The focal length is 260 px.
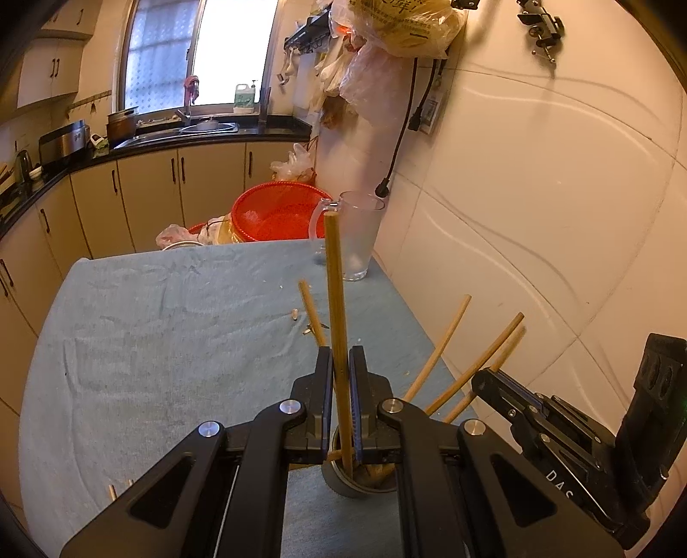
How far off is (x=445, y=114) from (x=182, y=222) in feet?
4.640

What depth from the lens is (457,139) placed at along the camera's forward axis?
425mm

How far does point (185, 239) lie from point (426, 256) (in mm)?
741

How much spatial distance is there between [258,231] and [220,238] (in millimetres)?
133

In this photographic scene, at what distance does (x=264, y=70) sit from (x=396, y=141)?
146.7cm

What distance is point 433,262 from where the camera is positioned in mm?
553

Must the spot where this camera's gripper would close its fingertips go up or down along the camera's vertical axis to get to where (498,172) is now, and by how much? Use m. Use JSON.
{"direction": "up", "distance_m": 0.228}

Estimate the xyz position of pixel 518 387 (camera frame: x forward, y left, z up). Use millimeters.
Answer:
(137, -118, -68)

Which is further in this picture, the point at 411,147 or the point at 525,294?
the point at 411,147

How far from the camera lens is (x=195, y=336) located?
33.6cm

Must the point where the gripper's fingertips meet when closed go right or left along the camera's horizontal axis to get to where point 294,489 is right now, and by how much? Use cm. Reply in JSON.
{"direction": "left", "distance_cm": 4.9}

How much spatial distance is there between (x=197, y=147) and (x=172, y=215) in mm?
421

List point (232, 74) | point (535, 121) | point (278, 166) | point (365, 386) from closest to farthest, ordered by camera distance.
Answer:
point (365, 386)
point (535, 121)
point (278, 166)
point (232, 74)

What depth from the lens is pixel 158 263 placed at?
42.9 centimetres

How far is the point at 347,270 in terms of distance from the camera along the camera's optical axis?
0.497 metres

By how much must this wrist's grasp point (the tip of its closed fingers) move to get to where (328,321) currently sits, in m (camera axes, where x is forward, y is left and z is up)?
(0.280, 0.019, -0.020)

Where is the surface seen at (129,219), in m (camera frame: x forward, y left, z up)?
(1.117, 1.210, 0.384)

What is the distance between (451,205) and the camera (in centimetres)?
48.0

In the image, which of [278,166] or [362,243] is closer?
[362,243]

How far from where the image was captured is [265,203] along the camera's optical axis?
0.892m

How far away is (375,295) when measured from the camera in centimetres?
48.1

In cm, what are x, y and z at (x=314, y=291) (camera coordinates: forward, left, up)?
(45.8, 4.5, -1.0)

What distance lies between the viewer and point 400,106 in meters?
0.515

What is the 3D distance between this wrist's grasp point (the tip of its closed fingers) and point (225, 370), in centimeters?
24.6

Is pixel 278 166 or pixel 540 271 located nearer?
pixel 540 271

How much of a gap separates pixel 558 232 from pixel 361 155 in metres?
0.663

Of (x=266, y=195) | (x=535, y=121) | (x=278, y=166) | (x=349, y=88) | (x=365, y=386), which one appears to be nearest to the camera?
(x=365, y=386)
